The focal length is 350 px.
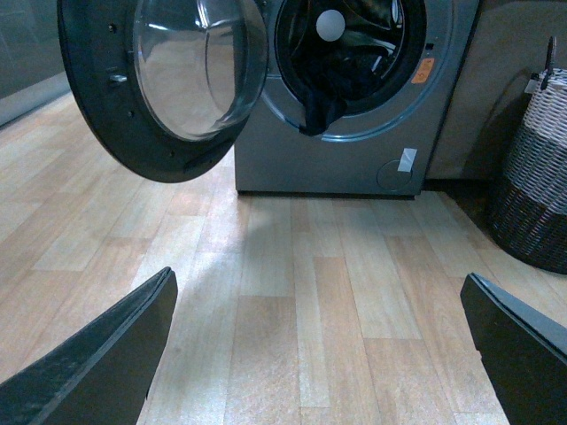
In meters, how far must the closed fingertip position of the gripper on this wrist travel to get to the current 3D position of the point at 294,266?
0.808

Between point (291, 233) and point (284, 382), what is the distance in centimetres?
45.6

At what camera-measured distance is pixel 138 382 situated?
83 millimetres

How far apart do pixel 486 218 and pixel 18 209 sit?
142.1 centimetres

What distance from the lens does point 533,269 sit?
0.955 m

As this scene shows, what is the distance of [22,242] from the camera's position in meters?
0.910

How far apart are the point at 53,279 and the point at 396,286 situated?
0.812 meters

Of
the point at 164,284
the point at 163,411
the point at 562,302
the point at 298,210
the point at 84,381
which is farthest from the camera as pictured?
the point at 298,210

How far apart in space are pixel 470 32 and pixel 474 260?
23.52 inches

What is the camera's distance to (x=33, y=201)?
41.94 inches

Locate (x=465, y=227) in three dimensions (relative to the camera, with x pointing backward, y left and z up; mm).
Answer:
(-1101, -571, -32)

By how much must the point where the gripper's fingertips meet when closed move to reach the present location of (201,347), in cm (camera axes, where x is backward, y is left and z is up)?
(-58.5, 17.0, -23.5)

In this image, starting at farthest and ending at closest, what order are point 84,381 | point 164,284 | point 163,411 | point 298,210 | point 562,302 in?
point 298,210 → point 562,302 → point 163,411 → point 164,284 → point 84,381

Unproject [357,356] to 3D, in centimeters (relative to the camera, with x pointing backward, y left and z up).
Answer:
(-68.9, -14.5, -27.1)

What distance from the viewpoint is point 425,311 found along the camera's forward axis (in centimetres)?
80.2

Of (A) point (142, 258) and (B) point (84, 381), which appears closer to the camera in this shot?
(B) point (84, 381)

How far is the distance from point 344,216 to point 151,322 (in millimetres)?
1048

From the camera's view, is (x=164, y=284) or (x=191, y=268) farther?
(x=191, y=268)

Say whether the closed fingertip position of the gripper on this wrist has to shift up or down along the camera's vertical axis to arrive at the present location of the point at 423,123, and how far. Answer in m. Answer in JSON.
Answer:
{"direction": "up", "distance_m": 0.284}

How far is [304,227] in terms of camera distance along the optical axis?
1044 mm

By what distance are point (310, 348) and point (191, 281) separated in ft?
1.056

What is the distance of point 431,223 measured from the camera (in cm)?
111.2

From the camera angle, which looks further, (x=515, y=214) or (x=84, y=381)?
(x=515, y=214)

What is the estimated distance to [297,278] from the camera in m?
0.867

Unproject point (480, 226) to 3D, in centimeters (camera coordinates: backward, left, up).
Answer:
(-111.8, -62.8, -2.7)

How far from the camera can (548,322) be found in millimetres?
80

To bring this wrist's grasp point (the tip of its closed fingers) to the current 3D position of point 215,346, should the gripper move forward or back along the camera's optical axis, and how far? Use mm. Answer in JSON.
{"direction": "forward", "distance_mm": 589}
